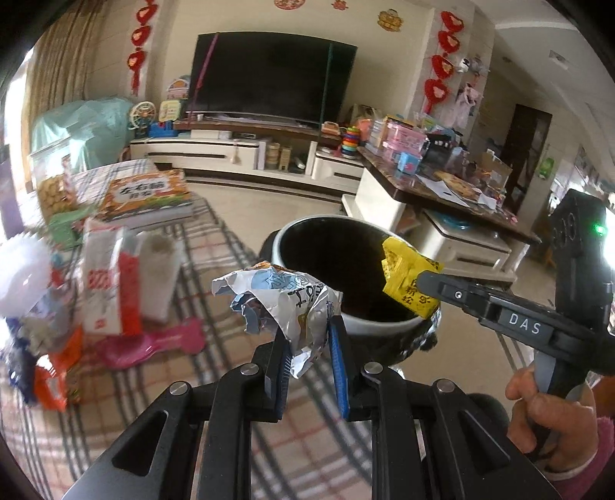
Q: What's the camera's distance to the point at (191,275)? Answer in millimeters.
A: 195 millimeters
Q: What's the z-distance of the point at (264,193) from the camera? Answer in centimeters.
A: 151.2 centimeters
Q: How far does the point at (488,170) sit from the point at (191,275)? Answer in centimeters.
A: 187.7 centimeters
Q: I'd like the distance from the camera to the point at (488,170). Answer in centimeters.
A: 125.7 centimeters
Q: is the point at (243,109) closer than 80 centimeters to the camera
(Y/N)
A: N
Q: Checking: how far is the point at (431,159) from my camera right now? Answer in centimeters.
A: 118.4 centimeters
